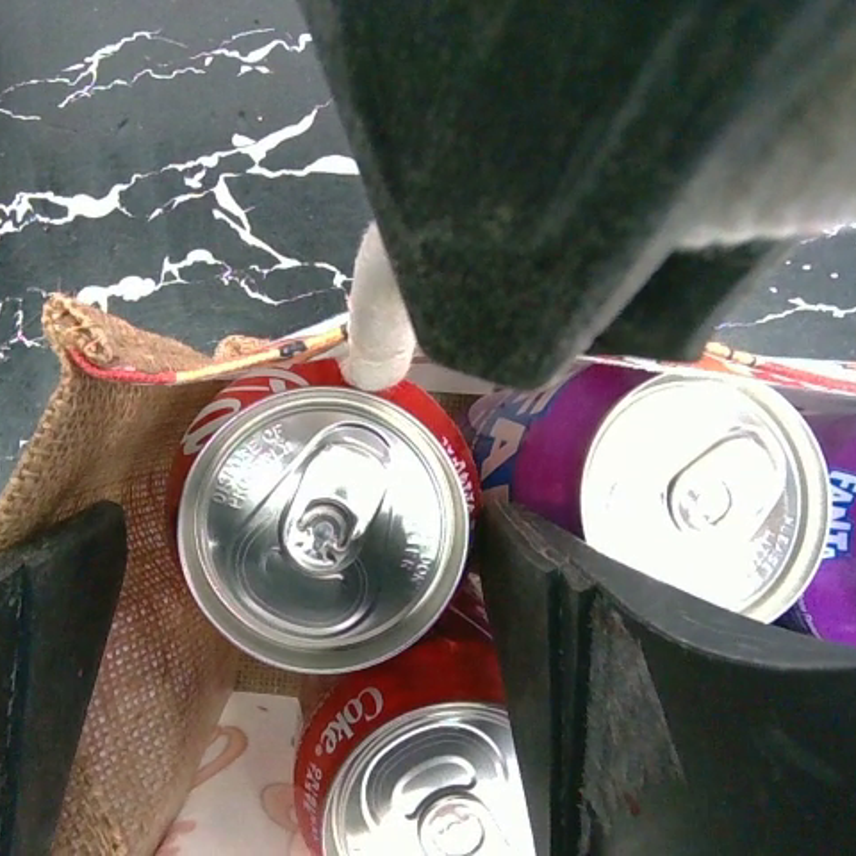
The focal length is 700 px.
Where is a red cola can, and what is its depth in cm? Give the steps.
Location: (327, 503)
Edge pixels: (172, 474), (464, 560)
Span in the image = sqrt((464 - 172)**2 + (560 - 474)**2) = 304 px
Real span ~ 5.7 cm
Distance = focal length * real span / span in the image = 700 * 5.7 / 304 = 13.1 cm
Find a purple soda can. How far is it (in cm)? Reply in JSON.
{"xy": [528, 437], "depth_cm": 14.5}
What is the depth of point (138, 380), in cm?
11.0
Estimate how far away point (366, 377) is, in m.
0.122
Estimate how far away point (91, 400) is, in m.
0.106
